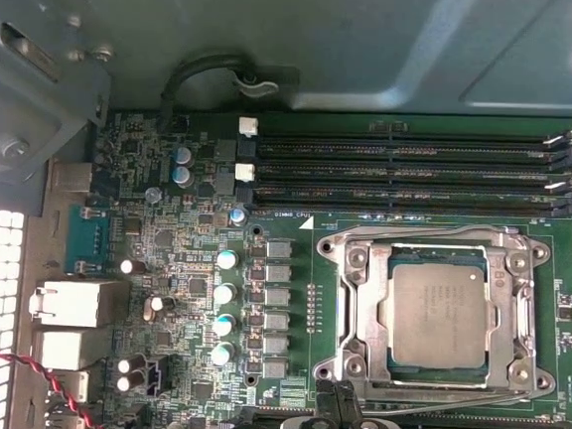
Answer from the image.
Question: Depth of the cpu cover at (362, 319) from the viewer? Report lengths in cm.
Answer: Approximately 17 cm.

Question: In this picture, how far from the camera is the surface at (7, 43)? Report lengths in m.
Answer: The surface at (7, 43) sits about 0.10 m away.

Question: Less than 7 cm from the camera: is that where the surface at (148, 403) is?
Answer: No

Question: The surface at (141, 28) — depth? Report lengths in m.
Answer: Its depth is about 0.13 m.

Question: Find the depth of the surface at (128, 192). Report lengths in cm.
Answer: It's roughly 19 cm from the lens.

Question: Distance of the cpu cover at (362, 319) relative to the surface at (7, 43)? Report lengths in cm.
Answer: About 15 cm, straight-line.

